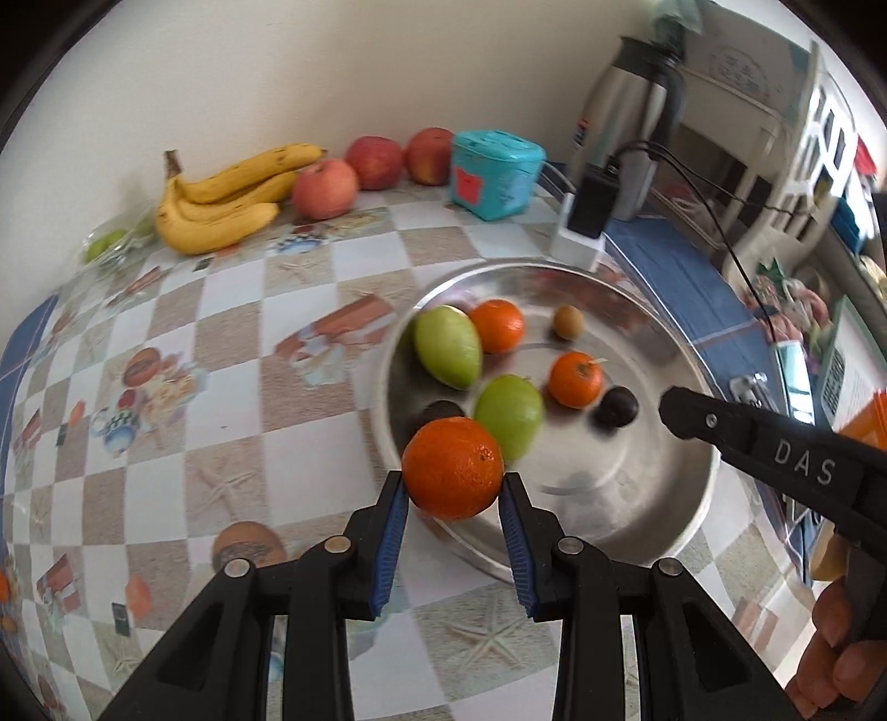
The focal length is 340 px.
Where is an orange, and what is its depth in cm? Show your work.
Position in the image: (454, 469)
Endpoints: (438, 419), (467, 518)
Apparent size = √((467 - 438)² + (518 - 419)²) = 103 px
Physical size ≈ 3.5 cm
Distance = focal length · physical size / apparent size = 340 · 3.5 / 103 = 11.6 cm
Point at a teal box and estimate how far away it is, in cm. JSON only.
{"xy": [497, 166], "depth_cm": 27.5}
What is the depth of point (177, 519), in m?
0.158
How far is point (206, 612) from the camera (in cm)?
4.7
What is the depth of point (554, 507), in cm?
18.7
